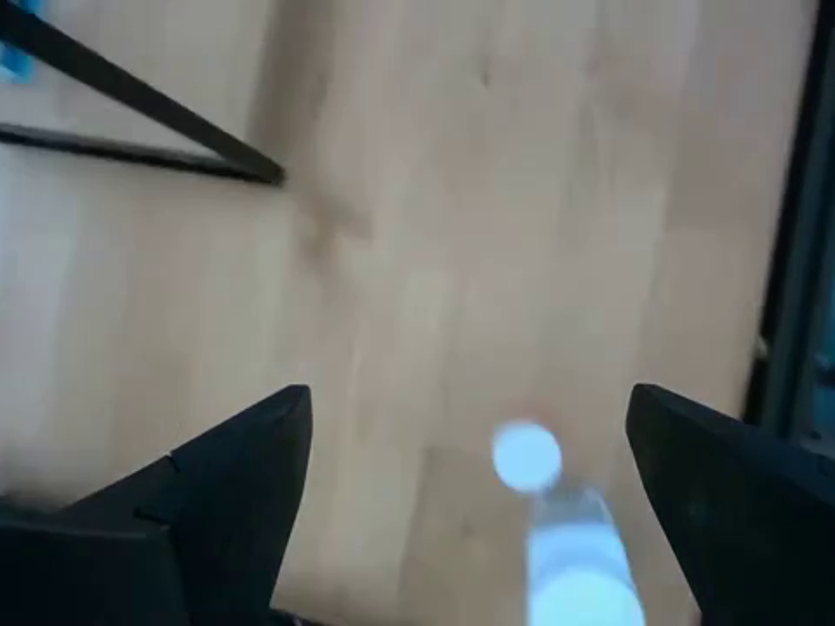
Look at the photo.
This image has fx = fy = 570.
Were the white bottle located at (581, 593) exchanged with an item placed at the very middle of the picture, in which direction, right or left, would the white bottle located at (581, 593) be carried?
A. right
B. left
B.
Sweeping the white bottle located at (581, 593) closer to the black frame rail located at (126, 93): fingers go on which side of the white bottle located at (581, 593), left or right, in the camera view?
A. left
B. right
B.
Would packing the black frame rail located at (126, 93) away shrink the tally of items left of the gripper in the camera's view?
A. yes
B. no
A.
